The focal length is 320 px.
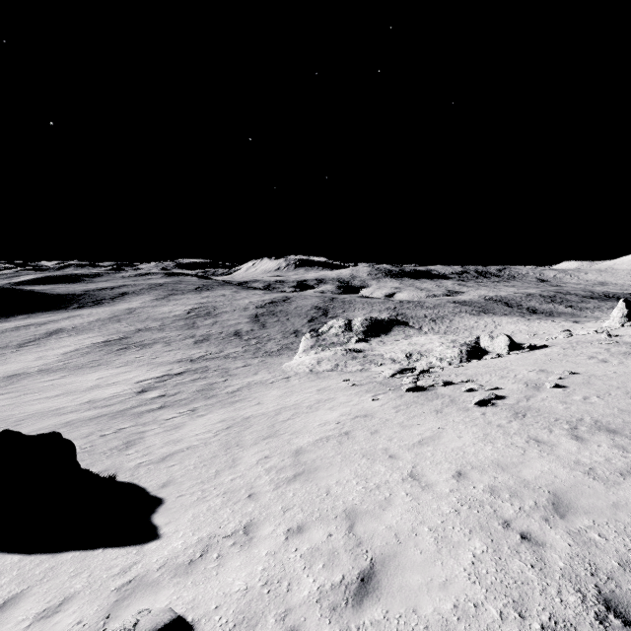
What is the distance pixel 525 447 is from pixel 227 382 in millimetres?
23849

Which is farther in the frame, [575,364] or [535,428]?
[575,364]

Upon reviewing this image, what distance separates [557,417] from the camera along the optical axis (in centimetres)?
1066

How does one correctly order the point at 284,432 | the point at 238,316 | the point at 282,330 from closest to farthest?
the point at 284,432 → the point at 282,330 → the point at 238,316

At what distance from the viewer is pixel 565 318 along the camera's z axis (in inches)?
2351

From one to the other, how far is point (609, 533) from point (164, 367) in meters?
40.3

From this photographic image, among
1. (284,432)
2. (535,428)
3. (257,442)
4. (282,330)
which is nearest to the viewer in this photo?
(535,428)

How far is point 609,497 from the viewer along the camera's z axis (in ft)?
20.2

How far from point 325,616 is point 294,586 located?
0.79 m

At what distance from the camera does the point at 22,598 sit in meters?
5.53

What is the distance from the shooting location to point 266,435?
42.3 ft

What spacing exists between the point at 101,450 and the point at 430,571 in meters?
14.1

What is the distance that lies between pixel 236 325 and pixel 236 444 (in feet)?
194

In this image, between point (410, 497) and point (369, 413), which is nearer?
point (410, 497)

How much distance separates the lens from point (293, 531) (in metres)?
6.37

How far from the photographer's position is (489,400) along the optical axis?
1370cm

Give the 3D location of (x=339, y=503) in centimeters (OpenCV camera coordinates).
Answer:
(55, 429, 720)

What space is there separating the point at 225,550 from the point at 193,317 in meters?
77.9

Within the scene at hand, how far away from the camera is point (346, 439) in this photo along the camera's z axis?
11305 mm

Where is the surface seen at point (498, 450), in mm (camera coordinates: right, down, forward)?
(5095, 3749, 8789)

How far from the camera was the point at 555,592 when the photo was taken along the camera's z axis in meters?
4.27

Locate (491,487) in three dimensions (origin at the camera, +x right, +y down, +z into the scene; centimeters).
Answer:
(388, 380, 696)

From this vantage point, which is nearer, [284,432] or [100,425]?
[284,432]
